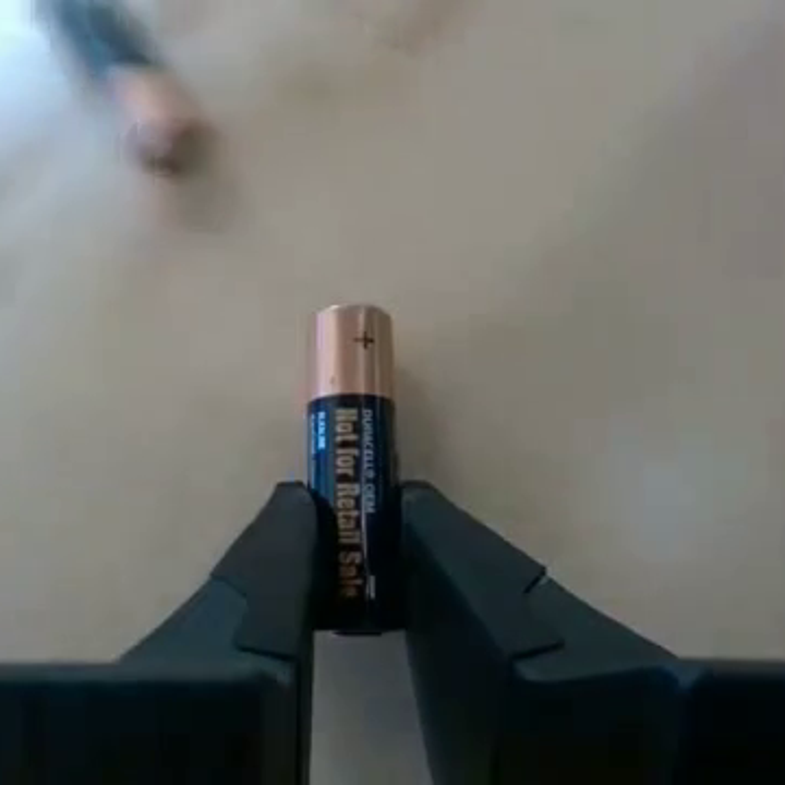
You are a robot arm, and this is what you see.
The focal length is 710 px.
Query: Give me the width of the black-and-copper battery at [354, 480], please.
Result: 0.012 m
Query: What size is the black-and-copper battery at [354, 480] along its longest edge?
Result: 0.045 m
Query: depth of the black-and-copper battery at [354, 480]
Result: 0.095 m
